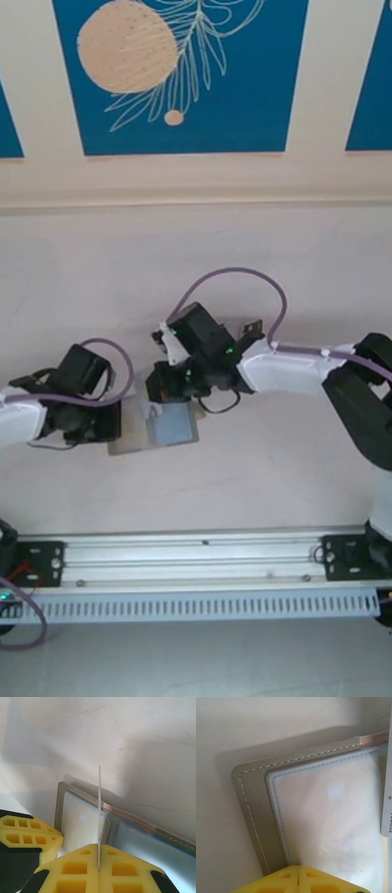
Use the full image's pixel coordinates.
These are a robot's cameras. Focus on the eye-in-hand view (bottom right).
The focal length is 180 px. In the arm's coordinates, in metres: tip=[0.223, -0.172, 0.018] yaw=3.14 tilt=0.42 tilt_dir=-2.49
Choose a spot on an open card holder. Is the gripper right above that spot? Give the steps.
Open card holder: at (258, 817)
Spot straight below the gripper: (295, 869)
Error right in the picture: about -0.018 m
Error up in the picture: about 0.033 m
Picture right, in the arm's axes = (cos(yaw), sin(yaw)) = (cos(3.14), sin(3.14)) = (-1.000, 0.002)
Picture up, in the arm's axes = (-sin(yaw), cos(yaw)) = (-0.002, -1.000)
Move = error right * picture right + error up * picture up = -0.018 * (-1.000, 0.002) + 0.033 * (-0.002, -1.000) = (0.018, -0.033) m
Goal = tip + move = (0.223, -0.172) + (0.018, -0.033) = (0.241, -0.205) m
Distance to move = sqrt(0.018^2 + (-0.033)^2) = 0.038 m
Lined up (within 0.02 m)? 0.038 >= 0.02, so no
